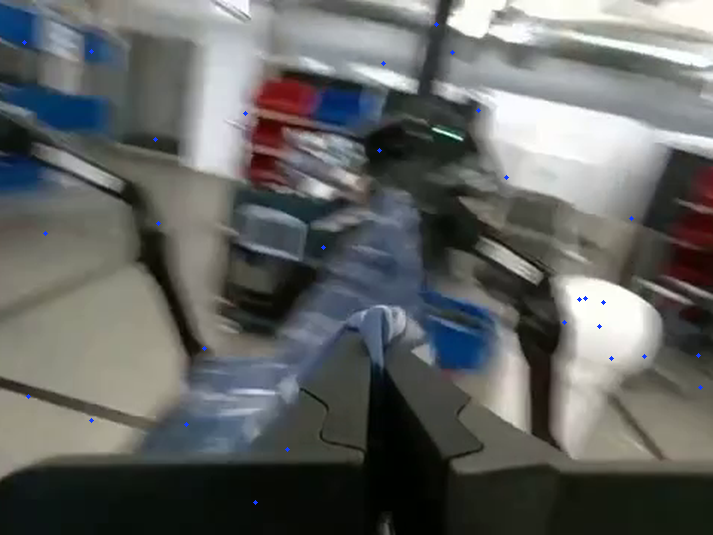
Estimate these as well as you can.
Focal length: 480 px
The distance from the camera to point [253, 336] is 2.86 m.
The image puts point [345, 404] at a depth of 0.07 m.
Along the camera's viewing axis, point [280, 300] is 2.96 m out.
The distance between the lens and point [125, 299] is 3.01 m.
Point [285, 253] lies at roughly 2.74 m from the camera.
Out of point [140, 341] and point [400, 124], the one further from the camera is point [140, 341].
